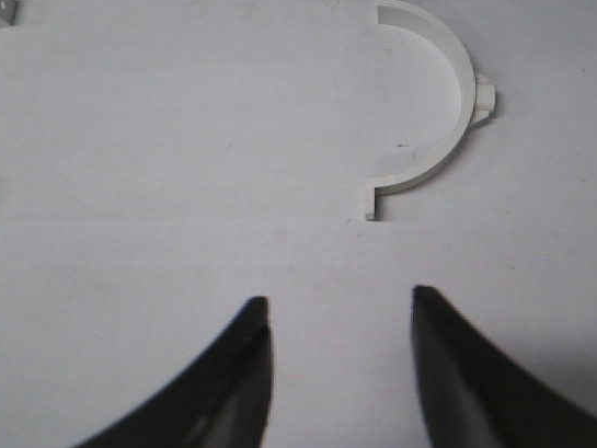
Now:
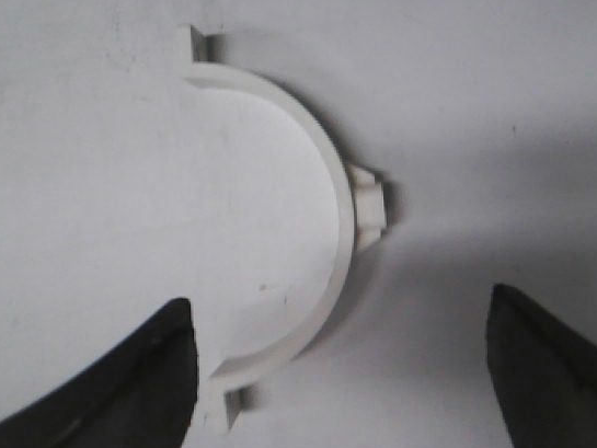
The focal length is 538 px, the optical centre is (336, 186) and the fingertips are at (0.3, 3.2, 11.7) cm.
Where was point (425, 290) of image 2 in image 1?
[512, 162]
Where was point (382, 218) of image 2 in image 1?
[492, 103]
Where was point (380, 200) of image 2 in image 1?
[493, 93]
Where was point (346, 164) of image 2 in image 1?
[472, 71]
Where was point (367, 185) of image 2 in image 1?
[485, 83]
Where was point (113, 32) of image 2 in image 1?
out of view
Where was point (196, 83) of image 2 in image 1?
[379, 18]
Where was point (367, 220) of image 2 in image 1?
[483, 102]
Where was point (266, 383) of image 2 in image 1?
[394, 205]
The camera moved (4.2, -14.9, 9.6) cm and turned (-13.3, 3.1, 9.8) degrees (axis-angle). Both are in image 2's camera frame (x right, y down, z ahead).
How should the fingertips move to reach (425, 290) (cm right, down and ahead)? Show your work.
Match in image 1: (512, 162)
Lens distortion: small
With the camera's turn undone = (512, 162) rotated by (13.3, -3.1, -9.8) degrees = (470, 7)
Disparity in y = 7 − 290 = -283 px
Pixels from centre = 7 − 186 = -179 px
Depth = (focal length × move down − pixels from centre × move ahead) / disparity = (538 × (-14.9) − (-179) × 9.6) / (-283) = (-8016.2 − (-1718.4)) / (-283) = -6297.8 / (-283) = 22.3 cm
Right of the camera = (x − centre x) × depth / focal length = (425 − 336) × 22.3 / 538 = 3.7 cm
Down from the camera = (y − centre y) × depth / focal length = (290 − 186) × 22.3 / 538 = 4.3 cm
Offset = (right, down, depth) − fingertips = (3.7, 4.3, 22.3) − (0.3, 3.2, 11.7) = (3.4, 1.1, 10.6) cm
If I closed now, would that point be between the fingertips? no
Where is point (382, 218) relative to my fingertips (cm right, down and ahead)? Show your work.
Match in image 1: (492, 103)
Lens distortion: small
With the camera's turn undone = (492, 103) rotated by (13.3, -3.1, -9.8) degrees = (443, -55)
Disparity in y = -55 − 218 = -273 px
Pixels from centre = -55 − 186 = -241 px
Depth = (focal length × move down − pixels from centre × move ahead) / disparity = (538 × (-14.9) − (-241) × 9.6) / (-273) = (-8016.2 − (-2313.6)) / (-273) = -5702.6 / (-273) = 20.9 cm
Right of the camera = (x − centre x) × depth / focal length = (382 − 336) × 20.9 / 538 = 1.8 cm
Down from the camera = (y − centre y) × depth / focal length = (218 − 186) × 20.9 / 538 = 1.2 cm
Offset = (right, down, depth) − fingertips = (1.8, 1.2, 20.9) − (0.3, 3.2, 11.7) = (1.5, -2.0, 9.2) cm
If I closed now, would that point be between the fingertips? no
